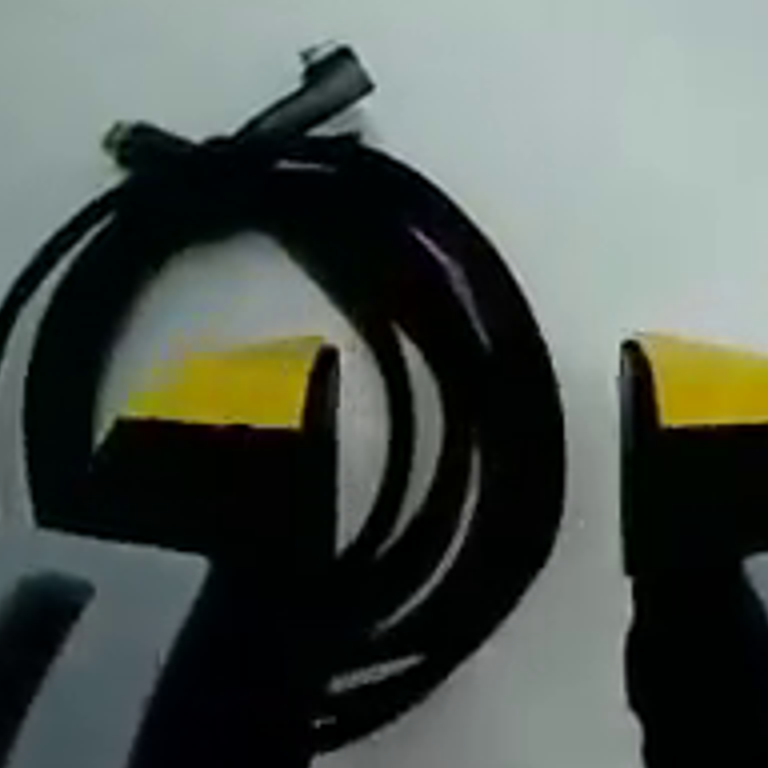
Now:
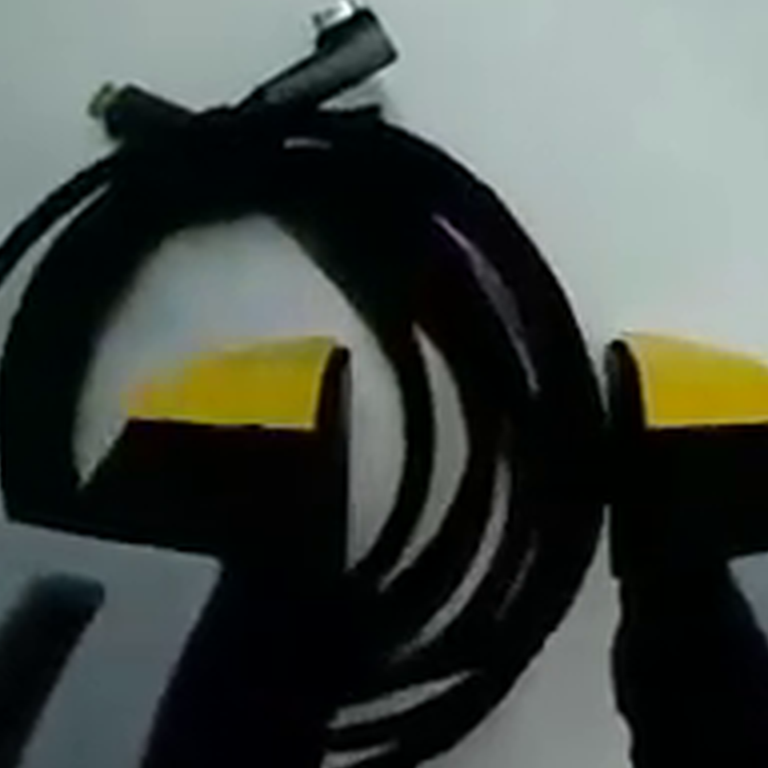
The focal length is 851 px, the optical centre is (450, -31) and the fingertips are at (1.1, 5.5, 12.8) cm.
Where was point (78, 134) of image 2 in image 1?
[93, 168]
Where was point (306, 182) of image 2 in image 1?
[295, 201]
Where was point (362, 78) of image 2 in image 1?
[343, 107]
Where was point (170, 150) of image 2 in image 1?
[172, 177]
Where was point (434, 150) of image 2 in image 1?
[407, 169]
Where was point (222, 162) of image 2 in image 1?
[219, 186]
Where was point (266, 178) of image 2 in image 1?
[259, 198]
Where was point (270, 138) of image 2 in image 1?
[262, 162]
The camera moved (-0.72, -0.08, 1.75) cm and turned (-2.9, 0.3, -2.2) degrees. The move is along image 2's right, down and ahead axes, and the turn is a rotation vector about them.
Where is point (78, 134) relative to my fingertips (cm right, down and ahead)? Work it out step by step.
In image 1: (93, 168)
Lens distortion: too large to triangulate
Depth ≈ 15.5 cm
Right of the camera ≈ -7.4 cm
Down from the camera ≈ 3.3 cm
From the fingertips = (right, down, depth) - fingertips = (-7.4, 3.3, 15.5) - (1.1, 5.5, 12.8) = (-8.5, -2.2, 2.7) cm
Between the fingers? no
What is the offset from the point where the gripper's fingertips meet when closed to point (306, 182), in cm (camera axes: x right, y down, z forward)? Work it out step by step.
In image 1: (295, 201)
Lens distortion: too large to triangulate
Depth ≈ 13.9 cm
Right of the camera = (x - centre x) · depth / focal length = (306 - 450) · 13.9 / 851 = -2.4 cm
Down from the camera = (y - centre y) · depth / focal length = (182 - (-31)) · 13.9 / 851 = 3.5 cm
From the fingertips = (right, down, depth) - fingertips = (-2.4, 3.5, 13.9) - (1.1, 5.5, 12.8) = (-3.5, -2.0, 1.1) cm
Between the fingers? no
